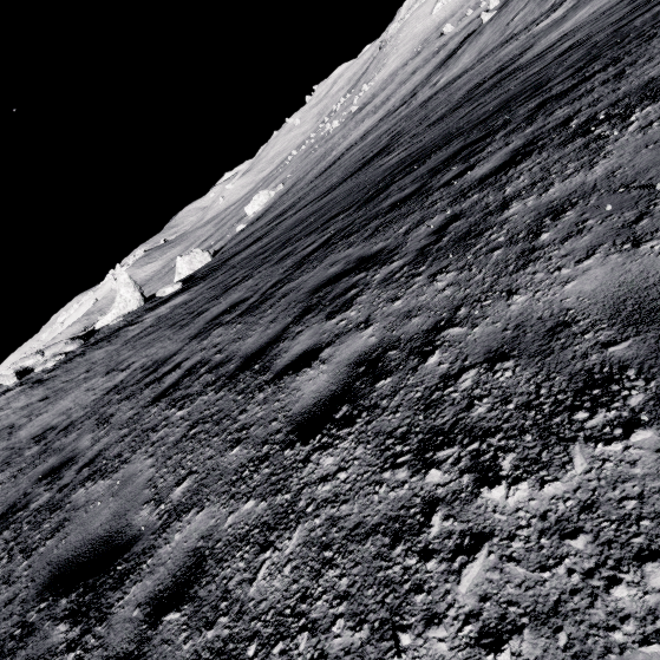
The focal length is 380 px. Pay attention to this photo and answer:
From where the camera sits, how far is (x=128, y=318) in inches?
782

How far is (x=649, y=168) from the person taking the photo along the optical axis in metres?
2.74

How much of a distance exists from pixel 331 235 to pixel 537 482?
24.3ft

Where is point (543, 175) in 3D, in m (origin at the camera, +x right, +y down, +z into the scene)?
(2.13, -1.55, 3.82)

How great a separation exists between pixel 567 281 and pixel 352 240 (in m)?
4.49

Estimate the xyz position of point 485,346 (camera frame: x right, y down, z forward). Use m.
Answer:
(0.92, 0.10, 2.26)

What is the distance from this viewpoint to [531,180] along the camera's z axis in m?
3.90

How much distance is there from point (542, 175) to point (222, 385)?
13.6 ft

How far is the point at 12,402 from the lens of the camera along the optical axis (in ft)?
49.2

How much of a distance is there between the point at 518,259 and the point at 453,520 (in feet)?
6.54

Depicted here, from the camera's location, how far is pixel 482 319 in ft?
8.15

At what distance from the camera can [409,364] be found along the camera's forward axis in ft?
8.47

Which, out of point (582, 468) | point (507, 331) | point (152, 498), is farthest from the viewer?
point (152, 498)

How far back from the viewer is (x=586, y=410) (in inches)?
62.3

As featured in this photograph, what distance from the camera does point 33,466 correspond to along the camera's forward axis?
7.32 m

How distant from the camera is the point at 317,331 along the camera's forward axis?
4.07 metres

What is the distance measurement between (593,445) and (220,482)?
241 centimetres

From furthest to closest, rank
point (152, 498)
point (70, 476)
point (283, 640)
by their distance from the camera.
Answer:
point (70, 476)
point (152, 498)
point (283, 640)

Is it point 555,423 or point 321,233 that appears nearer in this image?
point 555,423

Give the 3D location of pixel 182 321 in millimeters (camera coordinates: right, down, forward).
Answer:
(-4370, -249, 11087)

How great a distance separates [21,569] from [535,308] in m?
5.31

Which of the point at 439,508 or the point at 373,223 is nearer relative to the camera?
the point at 439,508
